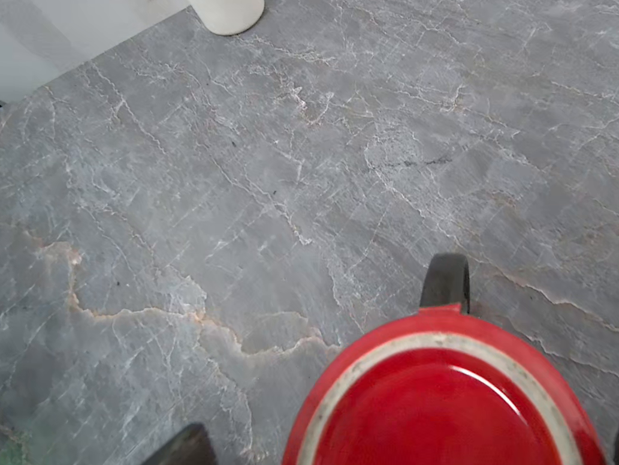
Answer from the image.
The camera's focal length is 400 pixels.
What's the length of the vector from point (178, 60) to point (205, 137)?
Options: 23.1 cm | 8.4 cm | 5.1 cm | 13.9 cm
8.4 cm
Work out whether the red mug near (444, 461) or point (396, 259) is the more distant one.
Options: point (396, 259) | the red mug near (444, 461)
point (396, 259)
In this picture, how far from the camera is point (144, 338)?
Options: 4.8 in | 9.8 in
9.8 in
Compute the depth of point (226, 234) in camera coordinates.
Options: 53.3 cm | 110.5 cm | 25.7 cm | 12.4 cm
25.7 cm
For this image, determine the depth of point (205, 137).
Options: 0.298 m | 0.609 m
0.298 m
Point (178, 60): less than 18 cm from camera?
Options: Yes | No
No
